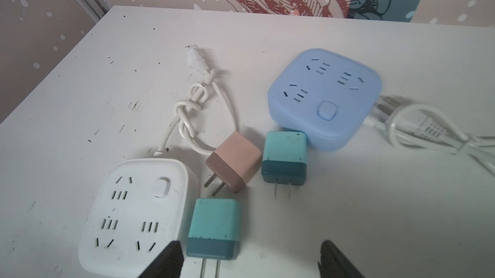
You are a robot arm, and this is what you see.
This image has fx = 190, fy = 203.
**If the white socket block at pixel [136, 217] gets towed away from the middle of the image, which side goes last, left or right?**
Right.

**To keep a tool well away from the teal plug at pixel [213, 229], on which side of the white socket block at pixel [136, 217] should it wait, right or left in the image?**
Left.

